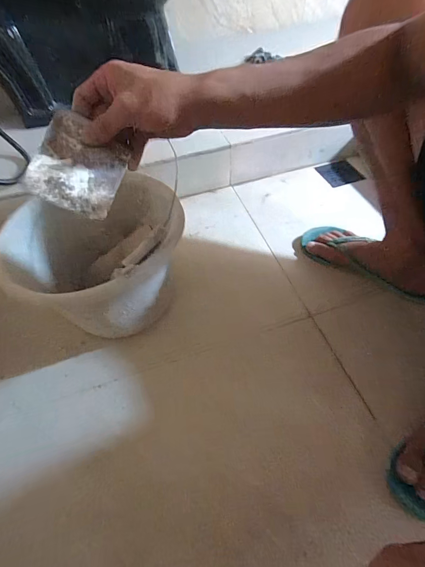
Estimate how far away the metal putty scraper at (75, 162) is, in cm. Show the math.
Edge pixels: (40, 146), (119, 186)
Real size ≈ 8.9 cm
Apparent size = √((119 - 40)² + (186 - 146)²) = 89 px
Focal length ≈ 310 px
Depth = focal length × real size / apparent size = 310 × 8.9 / 89 = 31.0 cm
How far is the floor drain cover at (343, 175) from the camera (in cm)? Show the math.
Edge pixels: (314, 169), (365, 178)
Real size ≈ 13.9 cm
Apparent size = √((365 - 314)² + (178 - 169)²) = 52 px
Depth = focal length × real size / apparent size = 310 × 13.9 / 52 = 82.9 cm
